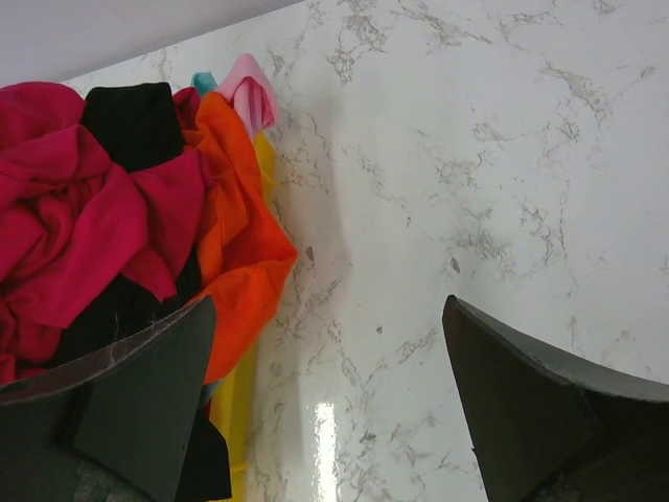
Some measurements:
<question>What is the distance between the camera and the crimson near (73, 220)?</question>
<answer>25.3 cm.</answer>
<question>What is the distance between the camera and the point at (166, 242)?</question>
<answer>27.1 cm.</answer>
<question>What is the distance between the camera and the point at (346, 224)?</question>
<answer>37.1 cm.</answer>
